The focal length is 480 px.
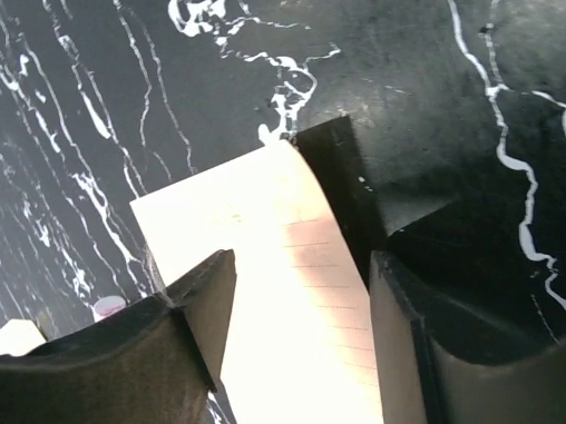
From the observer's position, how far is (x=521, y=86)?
10.1cm

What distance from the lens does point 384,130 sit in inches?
5.17

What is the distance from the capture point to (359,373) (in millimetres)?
178

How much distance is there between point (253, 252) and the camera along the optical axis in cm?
19.4

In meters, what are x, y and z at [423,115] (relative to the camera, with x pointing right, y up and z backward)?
(0.036, 0.025, -0.121)

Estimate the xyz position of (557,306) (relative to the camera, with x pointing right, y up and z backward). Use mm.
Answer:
(68, -24, -115)

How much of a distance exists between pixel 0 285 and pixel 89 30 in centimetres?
47.3

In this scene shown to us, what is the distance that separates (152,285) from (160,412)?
0.209 m

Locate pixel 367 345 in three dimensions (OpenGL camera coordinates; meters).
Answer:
(0.030, -0.047, -0.169)

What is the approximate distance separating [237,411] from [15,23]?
0.245m

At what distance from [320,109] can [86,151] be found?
0.177m

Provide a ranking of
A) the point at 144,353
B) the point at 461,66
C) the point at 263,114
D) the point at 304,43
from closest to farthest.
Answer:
the point at 144,353
the point at 461,66
the point at 304,43
the point at 263,114

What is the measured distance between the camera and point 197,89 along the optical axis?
18.3cm

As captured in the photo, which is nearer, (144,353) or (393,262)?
(144,353)

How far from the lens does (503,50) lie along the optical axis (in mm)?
101

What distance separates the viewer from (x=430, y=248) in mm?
136

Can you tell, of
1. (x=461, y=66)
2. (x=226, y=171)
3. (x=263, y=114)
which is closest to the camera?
(x=461, y=66)

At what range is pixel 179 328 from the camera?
3.72 inches

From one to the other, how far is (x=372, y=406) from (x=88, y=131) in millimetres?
198

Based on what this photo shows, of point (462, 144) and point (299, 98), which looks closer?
point (462, 144)

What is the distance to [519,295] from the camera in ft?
0.397

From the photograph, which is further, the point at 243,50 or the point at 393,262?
the point at 243,50

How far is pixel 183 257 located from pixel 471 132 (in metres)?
0.160
